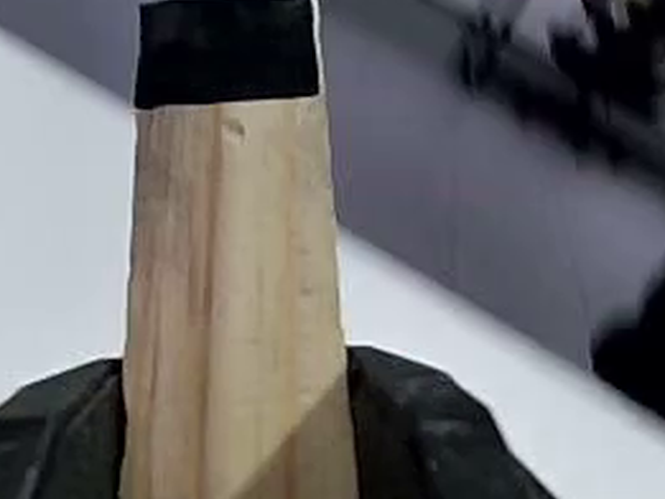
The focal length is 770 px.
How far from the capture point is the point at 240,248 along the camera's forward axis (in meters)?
0.098

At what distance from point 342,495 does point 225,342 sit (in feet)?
0.074

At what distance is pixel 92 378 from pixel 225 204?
0.029 meters

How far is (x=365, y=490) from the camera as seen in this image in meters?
0.086

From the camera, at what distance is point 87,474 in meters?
0.076

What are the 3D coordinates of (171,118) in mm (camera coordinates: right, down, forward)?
(-23, -18, 108)

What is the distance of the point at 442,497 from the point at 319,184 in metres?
0.052

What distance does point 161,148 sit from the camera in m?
0.105

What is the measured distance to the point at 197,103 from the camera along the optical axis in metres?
0.109

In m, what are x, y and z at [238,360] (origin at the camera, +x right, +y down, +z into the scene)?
(-0.011, 0.013, 0.092)

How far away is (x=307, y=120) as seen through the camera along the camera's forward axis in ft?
0.364

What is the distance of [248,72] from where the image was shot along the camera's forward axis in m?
0.112

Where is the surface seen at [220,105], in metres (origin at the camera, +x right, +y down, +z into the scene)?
(-0.016, -0.020, 0.108)

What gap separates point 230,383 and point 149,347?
1.1cm

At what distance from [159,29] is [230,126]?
0.025 metres

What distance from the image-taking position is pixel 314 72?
116 mm

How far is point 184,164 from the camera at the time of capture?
0.339 ft
